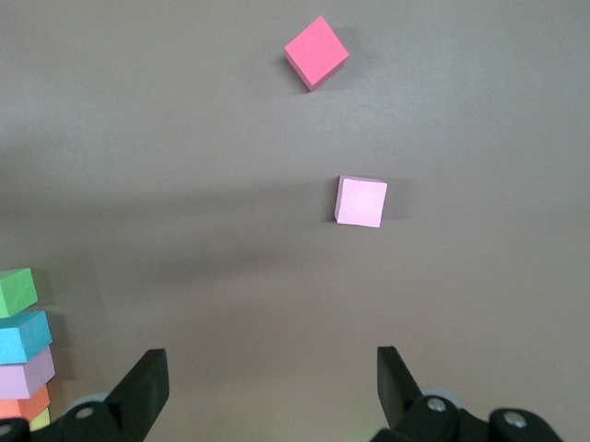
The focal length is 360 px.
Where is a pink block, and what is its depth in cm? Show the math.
Position in the image: (316, 54)
Edge pixels: (296, 70), (336, 36)
Size in pixels = √((336 - 296)² + (70 - 36)²) = 52 px
Actual size ≈ 6.4 cm
Depth = focal length × actual size / size in pixels = 360 × 6.4 / 52 = 44.3 cm
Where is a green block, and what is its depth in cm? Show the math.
Position in the image: (17, 285)
Edge pixels: (18, 269), (18, 311)
Size in pixels = 311 - 269 = 42 px
Actual size ≈ 6.6 cm
Depth = focal length × actual size / size in pixels = 360 × 6.6 / 42 = 56.6 cm
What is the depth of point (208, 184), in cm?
54.8
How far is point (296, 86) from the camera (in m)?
0.51
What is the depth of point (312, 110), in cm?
51.8
